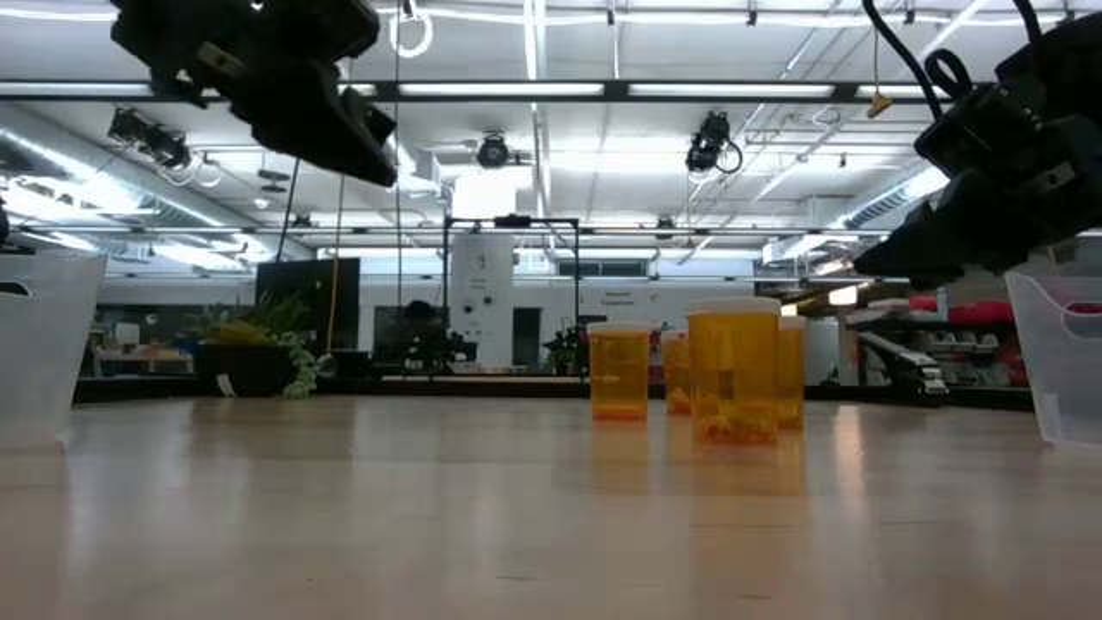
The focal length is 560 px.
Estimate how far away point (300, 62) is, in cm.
32.6
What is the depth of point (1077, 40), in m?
0.36
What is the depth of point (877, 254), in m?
0.37
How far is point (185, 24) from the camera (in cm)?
27.6
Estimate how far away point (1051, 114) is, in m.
0.38
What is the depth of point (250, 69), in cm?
31.5
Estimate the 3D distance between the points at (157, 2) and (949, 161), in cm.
54.5
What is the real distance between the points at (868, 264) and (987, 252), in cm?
6.4
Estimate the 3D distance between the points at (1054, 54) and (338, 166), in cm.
47.0
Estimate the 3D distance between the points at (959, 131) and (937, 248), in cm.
8.7
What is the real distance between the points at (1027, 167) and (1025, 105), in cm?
3.8
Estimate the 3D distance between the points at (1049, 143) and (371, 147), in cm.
37.8
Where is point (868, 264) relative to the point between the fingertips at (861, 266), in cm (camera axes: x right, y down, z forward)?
-0.2, 0.0, -1.1
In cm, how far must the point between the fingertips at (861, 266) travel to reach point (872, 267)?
1.2
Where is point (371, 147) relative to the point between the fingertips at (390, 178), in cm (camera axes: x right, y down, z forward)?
-1.0, -1.8, -0.6
